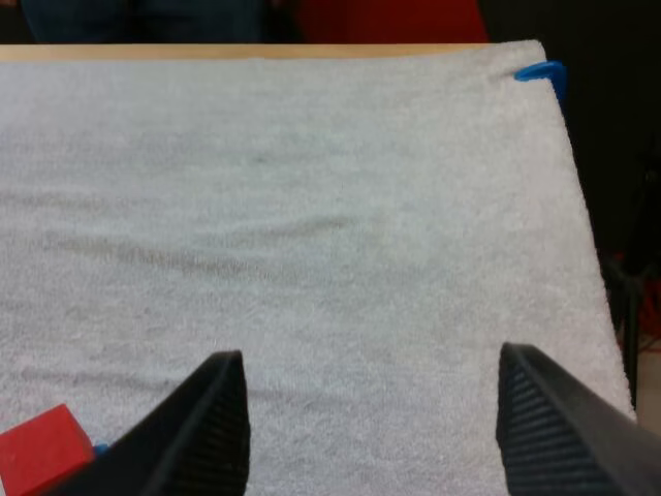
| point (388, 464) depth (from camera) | 379 mm |
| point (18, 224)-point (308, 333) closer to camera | point (308, 333) |
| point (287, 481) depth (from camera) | 375 mm |
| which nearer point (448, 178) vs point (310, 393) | point (310, 393) |
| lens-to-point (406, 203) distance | 541 mm |
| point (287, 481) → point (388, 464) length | 61 mm |
